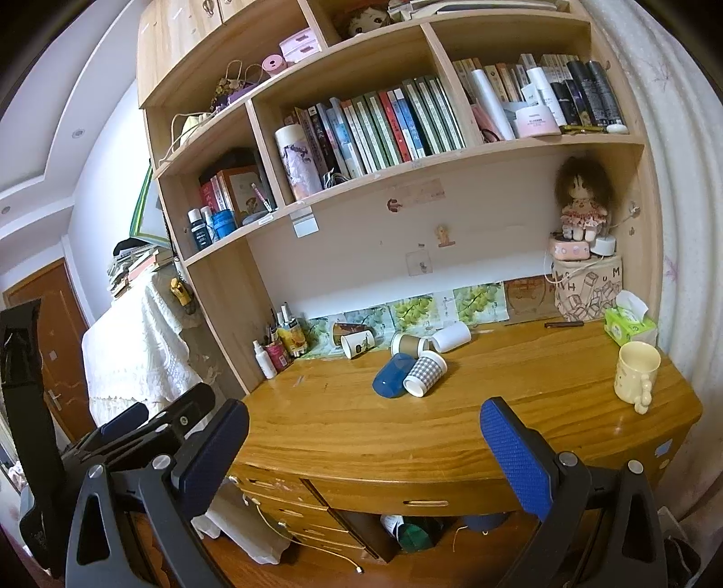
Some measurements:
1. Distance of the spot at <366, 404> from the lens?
61.2 centimeters.
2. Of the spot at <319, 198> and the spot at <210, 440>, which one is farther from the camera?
The spot at <319, 198>.
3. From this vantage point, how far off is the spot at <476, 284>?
76.5 centimeters.
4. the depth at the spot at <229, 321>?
79.1 centimeters.
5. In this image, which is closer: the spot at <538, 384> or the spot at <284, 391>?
The spot at <538, 384>.
